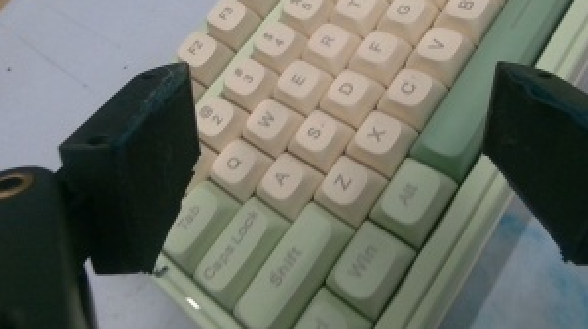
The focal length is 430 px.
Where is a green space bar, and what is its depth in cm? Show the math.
Position in the image: (446, 148)
Edges: (496, 21), (542, 48)
Size in the image = sqrt((542 - 496)**2 + (48 - 21)**2) = 53 px
Physical size ~ 1.7 cm
Depth = focal length * physical size / size in the image = 430 * 1.7 / 53 = 13.8 cm
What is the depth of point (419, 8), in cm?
15.4
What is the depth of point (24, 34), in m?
0.300
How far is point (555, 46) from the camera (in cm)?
14.0
